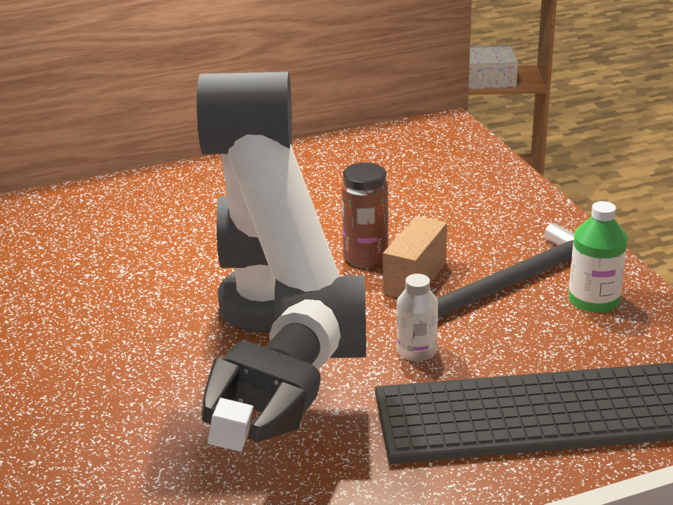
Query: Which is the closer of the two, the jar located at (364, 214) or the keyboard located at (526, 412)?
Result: The keyboard
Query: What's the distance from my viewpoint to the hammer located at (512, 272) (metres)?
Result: Around 1.61m
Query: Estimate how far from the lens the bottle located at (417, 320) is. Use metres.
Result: Around 1.45m
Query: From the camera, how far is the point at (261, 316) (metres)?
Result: Around 1.53m
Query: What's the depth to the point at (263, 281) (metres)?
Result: Around 1.53m
